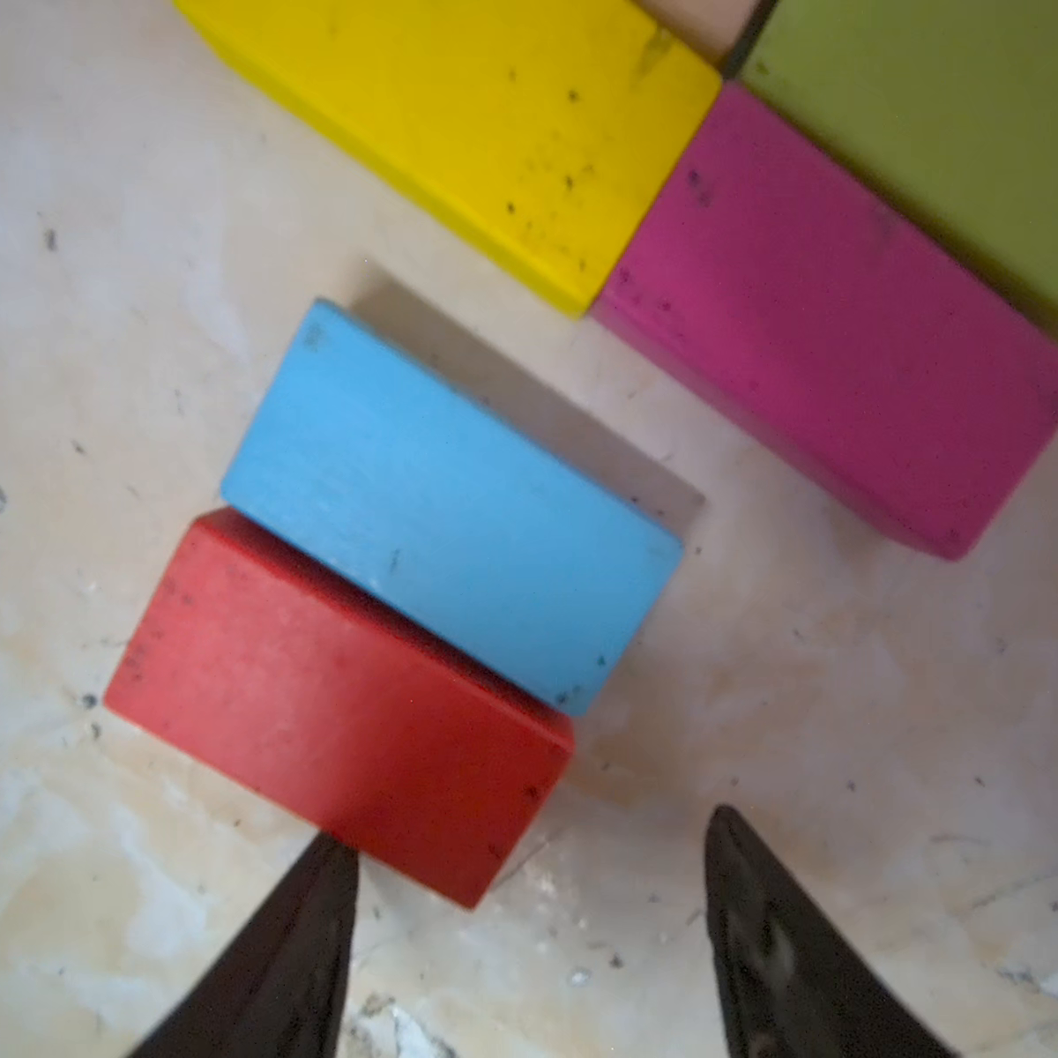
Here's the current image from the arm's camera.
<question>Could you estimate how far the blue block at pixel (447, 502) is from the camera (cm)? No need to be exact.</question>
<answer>8 centimeters</answer>
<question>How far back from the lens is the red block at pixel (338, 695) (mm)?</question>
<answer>80 millimeters</answer>
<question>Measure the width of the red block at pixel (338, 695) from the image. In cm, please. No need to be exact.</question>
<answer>3 centimeters</answer>
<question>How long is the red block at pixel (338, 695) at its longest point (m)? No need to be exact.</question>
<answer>0.06 meters</answer>
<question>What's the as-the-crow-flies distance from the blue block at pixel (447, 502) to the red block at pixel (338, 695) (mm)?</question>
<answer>29 millimeters</answer>
